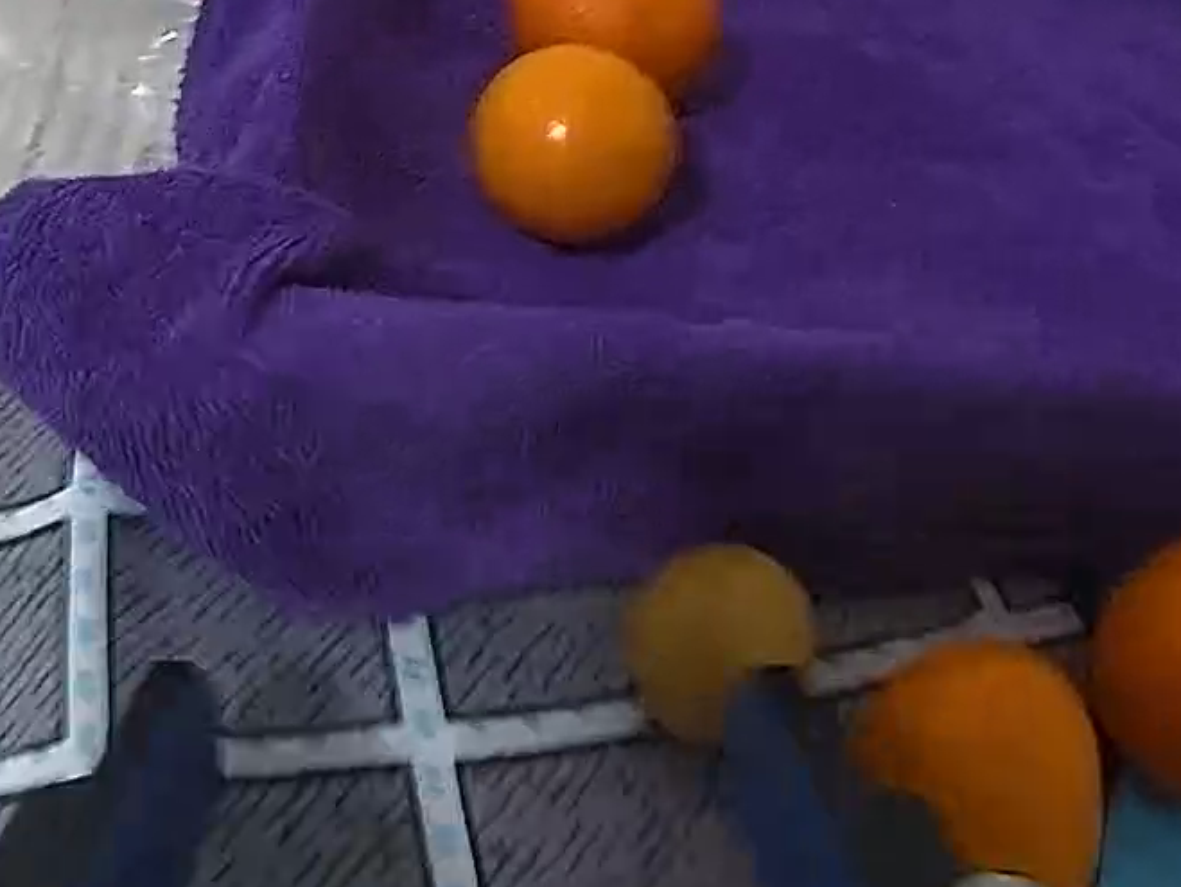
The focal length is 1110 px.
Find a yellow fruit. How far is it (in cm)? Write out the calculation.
Pixel: (711, 629)
Opposite edges: (636, 694), (794, 576)
Size in pixels = √((794 − 636)² + (694 − 576)²) = 197 px
Physical size ≈ 2.4 cm
Depth = focal length × physical size / size in pixels = 1110 × 2.4 / 197 = 13.5 cm
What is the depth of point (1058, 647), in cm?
14.4
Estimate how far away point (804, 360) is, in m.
0.128
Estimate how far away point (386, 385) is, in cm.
12.2
